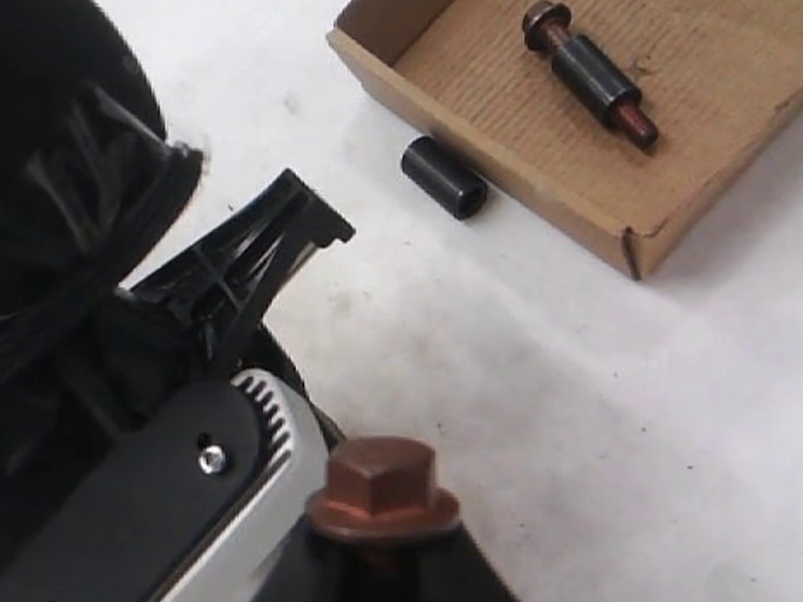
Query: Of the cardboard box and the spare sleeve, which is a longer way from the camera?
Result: spare sleeve
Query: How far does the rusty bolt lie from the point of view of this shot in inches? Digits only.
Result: 4.1
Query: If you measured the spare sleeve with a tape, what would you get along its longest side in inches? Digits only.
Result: 1.5
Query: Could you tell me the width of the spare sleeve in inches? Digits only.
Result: 0.7
